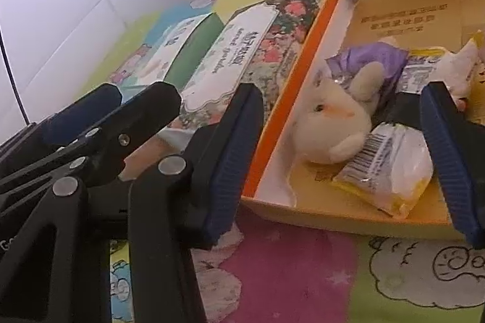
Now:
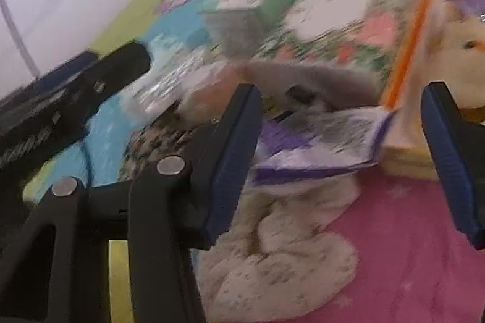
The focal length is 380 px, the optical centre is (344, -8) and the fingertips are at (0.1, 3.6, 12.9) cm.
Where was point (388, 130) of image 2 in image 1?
[260, 185]
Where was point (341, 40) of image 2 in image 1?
[215, 110]
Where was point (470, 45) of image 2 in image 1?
[319, 108]
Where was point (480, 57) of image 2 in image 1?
[326, 119]
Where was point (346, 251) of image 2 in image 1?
[232, 284]
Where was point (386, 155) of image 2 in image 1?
[258, 206]
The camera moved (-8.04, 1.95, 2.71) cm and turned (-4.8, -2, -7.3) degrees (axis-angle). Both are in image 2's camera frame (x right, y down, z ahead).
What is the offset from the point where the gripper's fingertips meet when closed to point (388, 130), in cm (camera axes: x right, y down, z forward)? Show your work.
In image 1: (260, 185)
Lens distortion: too large to triangulate
Depth by eye ≈ 15.7 cm
Right of the camera ≈ 1.9 cm
Down from the camera ≈ 6.0 cm
From the fingertips = (right, down, depth) - fingertips = (1.9, 6.0, 15.7) - (0.1, 3.6, 12.9) = (1.8, 2.4, 2.8) cm
If I closed now, would that point be between the fingertips? no
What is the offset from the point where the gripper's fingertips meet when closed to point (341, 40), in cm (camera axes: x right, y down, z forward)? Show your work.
In image 1: (215, 110)
Lens distortion: too large to triangulate
Depth by eye ≈ 20.3 cm
Right of the camera = (x - centre x) * depth / focal length = (341 - 344) * 20.3 / 380 = -0.2 cm
Down from the camera = (y - centre y) * depth / focal length = (40 - (-8)) * 20.3 / 380 = 2.6 cm
From the fingertips = (right, down, depth) - fingertips = (-0.2, 2.6, 20.3) - (0.1, 3.6, 12.9) = (-0.3, -1.0, 7.4) cm
If I closed now, would that point be between the fingertips? no
